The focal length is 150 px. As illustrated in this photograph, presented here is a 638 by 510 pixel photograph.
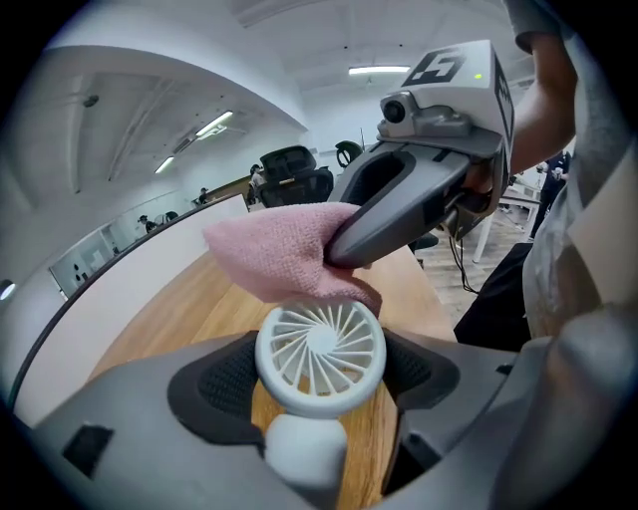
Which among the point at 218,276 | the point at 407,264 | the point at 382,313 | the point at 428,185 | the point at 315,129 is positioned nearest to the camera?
the point at 428,185

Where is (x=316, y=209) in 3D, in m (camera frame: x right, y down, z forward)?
(-0.001, -0.028, 0.084)

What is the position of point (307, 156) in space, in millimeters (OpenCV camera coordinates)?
(-61, -600, 781)

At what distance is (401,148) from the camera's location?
0.087 metres

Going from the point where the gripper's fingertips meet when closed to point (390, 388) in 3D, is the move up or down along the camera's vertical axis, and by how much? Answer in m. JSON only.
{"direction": "down", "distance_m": 0.018}

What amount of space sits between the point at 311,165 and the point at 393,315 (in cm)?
89.3

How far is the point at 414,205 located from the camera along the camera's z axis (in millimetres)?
65

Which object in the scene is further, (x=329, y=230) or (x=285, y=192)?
(x=285, y=192)

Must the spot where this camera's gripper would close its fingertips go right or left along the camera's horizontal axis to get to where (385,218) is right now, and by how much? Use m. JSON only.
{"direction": "right", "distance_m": 0.026}

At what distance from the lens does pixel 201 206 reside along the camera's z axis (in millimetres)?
779

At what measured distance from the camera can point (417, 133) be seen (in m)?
0.078

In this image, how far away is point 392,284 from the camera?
31.6 centimetres

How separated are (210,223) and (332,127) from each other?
13.526 ft

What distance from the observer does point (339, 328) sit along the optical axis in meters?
0.077

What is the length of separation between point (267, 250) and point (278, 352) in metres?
0.050

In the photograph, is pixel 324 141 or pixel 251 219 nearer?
pixel 251 219

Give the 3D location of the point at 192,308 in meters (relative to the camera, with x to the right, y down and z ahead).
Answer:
(-0.378, 0.148, 0.367)

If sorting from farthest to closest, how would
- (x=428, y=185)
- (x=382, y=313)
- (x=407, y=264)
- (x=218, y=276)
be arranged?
(x=218, y=276) > (x=407, y=264) > (x=382, y=313) > (x=428, y=185)

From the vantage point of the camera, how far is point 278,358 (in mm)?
63

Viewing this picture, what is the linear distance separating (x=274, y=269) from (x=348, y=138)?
15.136ft

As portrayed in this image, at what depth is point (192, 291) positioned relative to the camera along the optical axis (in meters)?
0.447

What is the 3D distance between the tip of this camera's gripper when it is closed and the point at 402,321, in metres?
0.197

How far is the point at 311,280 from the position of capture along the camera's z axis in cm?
8.0

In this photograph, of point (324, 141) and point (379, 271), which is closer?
point (379, 271)

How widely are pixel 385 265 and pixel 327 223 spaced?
0.339m

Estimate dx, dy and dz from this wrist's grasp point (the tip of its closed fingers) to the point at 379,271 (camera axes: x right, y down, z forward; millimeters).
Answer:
(146, -23, 252)

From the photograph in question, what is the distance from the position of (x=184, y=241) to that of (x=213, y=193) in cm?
459.7
